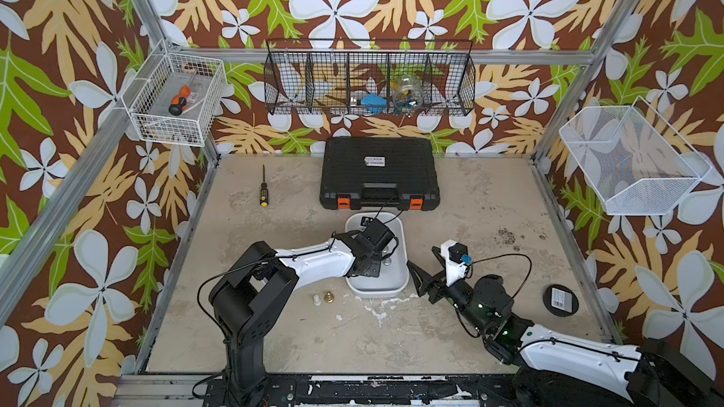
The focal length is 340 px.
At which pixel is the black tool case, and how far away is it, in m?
(366, 172), 1.104 m
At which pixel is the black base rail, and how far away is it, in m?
(494, 395), 0.727 m
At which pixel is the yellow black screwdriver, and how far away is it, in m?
(264, 189), 1.112 m
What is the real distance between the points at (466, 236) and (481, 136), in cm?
39.0
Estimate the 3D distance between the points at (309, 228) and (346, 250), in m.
0.403
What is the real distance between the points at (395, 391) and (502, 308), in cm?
34.6
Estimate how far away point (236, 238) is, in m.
1.022
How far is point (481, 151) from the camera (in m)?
1.259
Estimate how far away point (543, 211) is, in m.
1.087
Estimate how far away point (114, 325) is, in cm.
75.6
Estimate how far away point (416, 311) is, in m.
0.885
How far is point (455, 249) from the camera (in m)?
0.680
